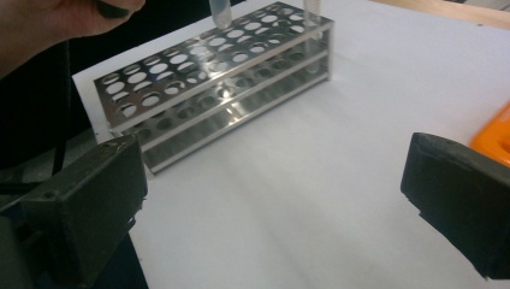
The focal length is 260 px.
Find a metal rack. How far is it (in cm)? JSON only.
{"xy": [188, 93], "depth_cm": 23.4}
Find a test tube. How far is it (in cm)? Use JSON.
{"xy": [314, 18], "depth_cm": 27.4}
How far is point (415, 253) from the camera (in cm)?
17.9
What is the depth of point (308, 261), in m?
0.188
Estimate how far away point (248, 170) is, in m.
0.253
